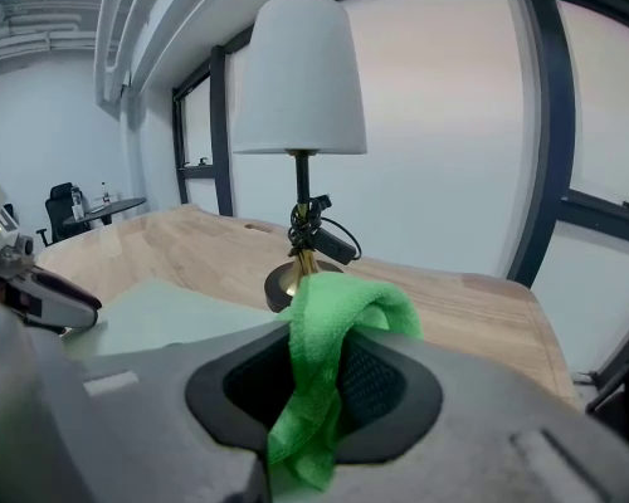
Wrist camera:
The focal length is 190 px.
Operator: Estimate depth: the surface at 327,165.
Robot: Roughly 77.1 centimetres
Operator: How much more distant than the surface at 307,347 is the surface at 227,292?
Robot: Roughly 22.3 centimetres
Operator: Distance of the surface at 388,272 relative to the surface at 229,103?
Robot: Roughly 139.5 centimetres
